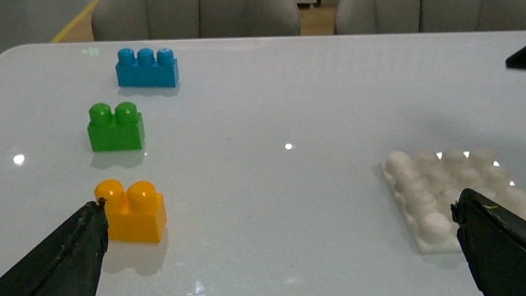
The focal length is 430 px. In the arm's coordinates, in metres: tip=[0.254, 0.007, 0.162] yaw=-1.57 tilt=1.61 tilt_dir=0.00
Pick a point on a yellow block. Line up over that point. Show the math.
Yellow block: at (131, 212)
Going straight down, the gripper lands: below the picture
Gap right in the picture ≈ -0.095 m
Gap up in the picture ≈ 0.230 m
Picture right, in the arm's axes = (cos(yaw), sin(yaw)) = (cos(-1.57), sin(-1.57)) = (0.001, -1.000)
Picture up, in the arm's axes = (-sin(yaw), cos(yaw)) = (1.000, 0.001)
Move = gap right · picture right + gap up · picture up = -0.095 · (0.001, -1.000) + 0.230 · (1.000, 0.001) = (0.230, 0.095) m
Target = tip + move = (0.254, 0.007) + (0.230, 0.095) = (0.484, 0.102) m
Length of the move = √(0.230² + 0.095²) = 0.249 m
Already lined up (within 0.02 m)? 0.249 ≥ 0.02, so no
